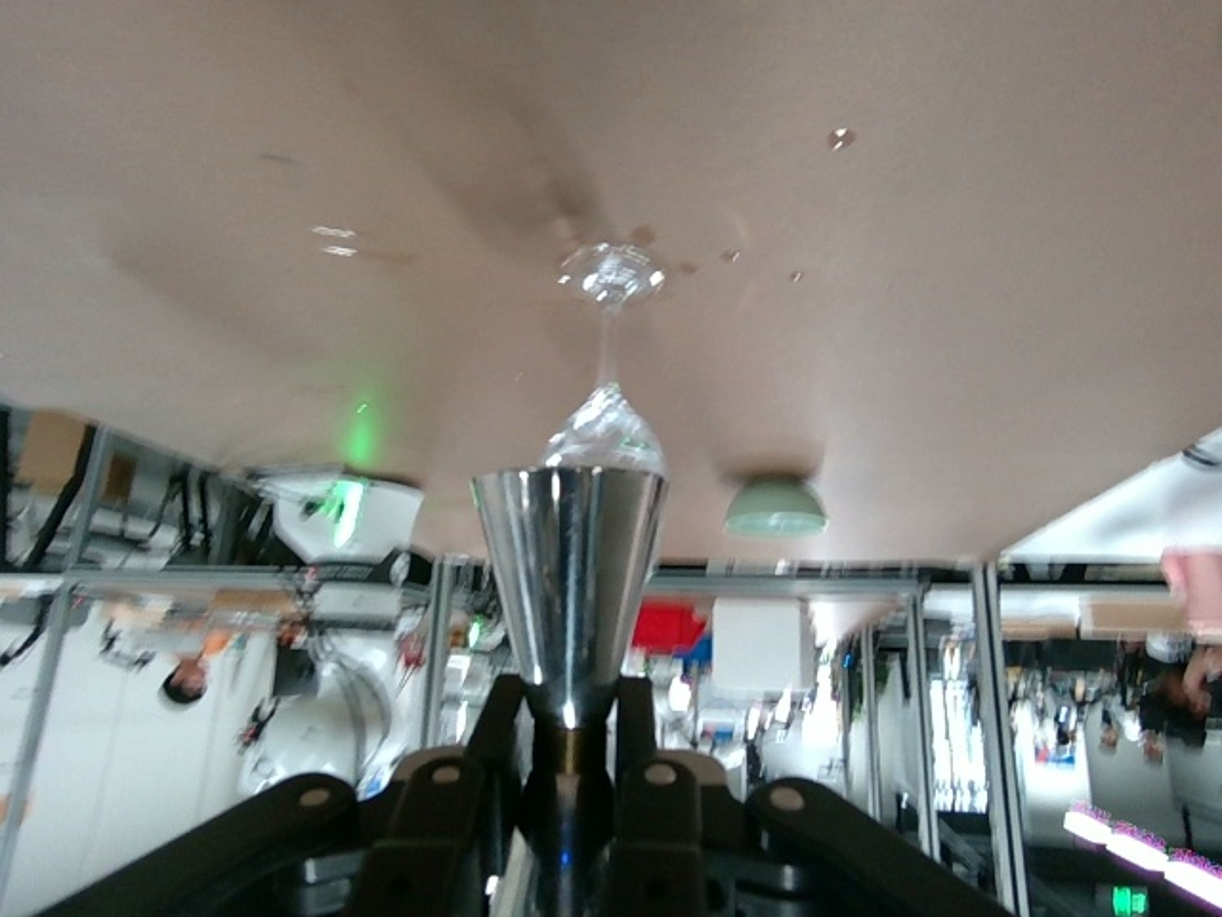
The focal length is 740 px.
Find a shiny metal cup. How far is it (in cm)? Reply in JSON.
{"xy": [569, 533], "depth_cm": 13.6}
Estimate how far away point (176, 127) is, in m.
0.363
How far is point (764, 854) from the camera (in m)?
0.106
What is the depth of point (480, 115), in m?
0.349
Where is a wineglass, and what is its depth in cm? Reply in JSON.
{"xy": [608, 276], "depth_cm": 48.6}
